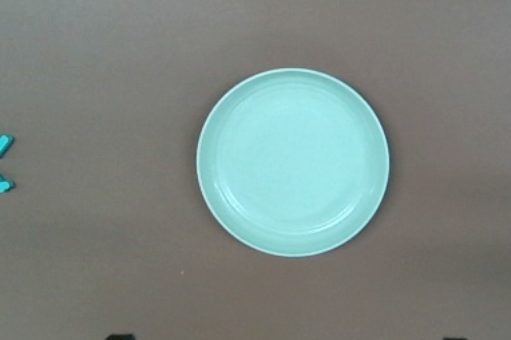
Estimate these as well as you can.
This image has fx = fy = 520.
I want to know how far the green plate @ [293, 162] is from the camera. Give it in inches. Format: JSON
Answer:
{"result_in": 21.8}
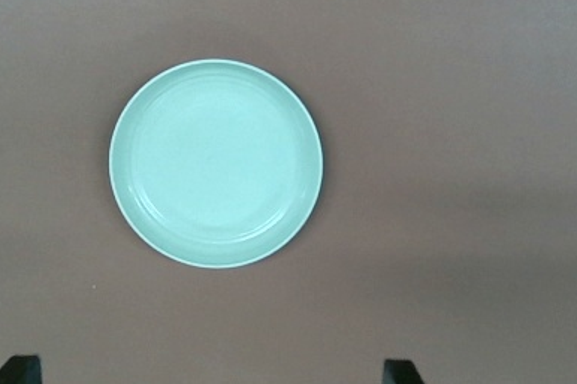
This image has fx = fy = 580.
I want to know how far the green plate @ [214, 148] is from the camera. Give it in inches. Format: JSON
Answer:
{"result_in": 21.9}
